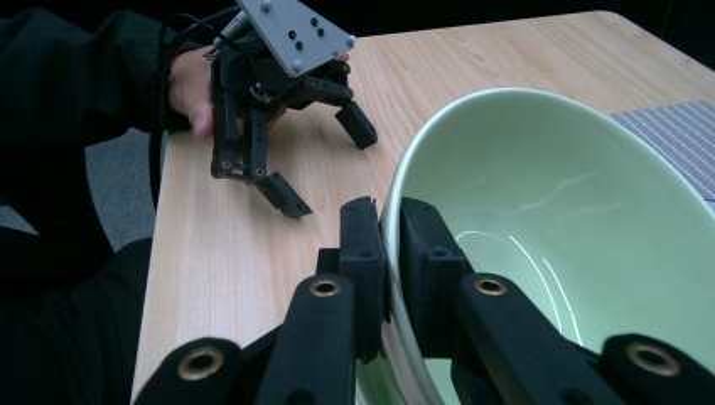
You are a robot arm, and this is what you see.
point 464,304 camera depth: 6.3 centimetres
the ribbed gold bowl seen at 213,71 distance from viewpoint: not in frame
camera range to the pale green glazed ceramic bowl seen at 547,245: 16.2 centimetres
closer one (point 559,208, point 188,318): point 559,208
